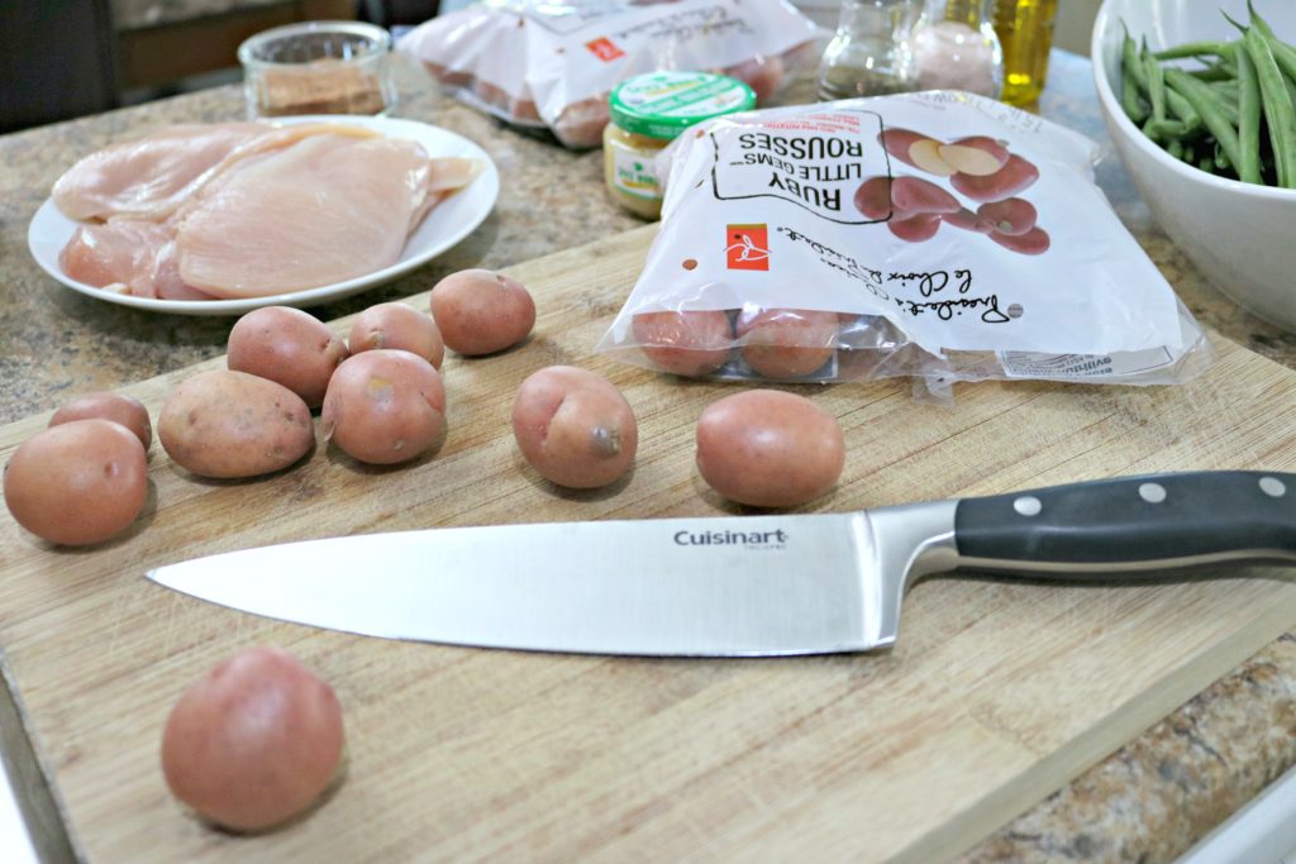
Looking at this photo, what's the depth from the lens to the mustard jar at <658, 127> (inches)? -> 32.2 inches
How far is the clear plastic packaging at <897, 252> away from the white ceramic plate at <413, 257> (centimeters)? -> 22.3 centimeters
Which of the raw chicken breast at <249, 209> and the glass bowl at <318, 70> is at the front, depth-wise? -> the raw chicken breast
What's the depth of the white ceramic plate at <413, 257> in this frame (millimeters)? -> 794 millimeters
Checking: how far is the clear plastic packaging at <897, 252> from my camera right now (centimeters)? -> 73.3 centimeters
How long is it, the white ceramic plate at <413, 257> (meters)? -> 0.218 meters
